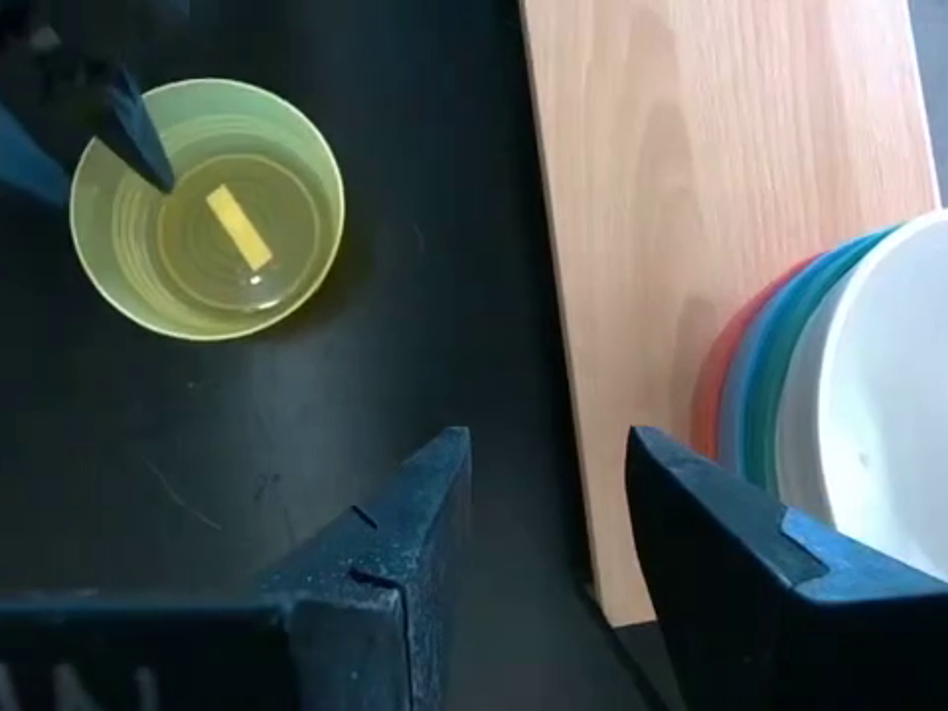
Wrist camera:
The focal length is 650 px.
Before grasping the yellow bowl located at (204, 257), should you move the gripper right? nope
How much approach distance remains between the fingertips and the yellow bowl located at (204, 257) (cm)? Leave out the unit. 22.9
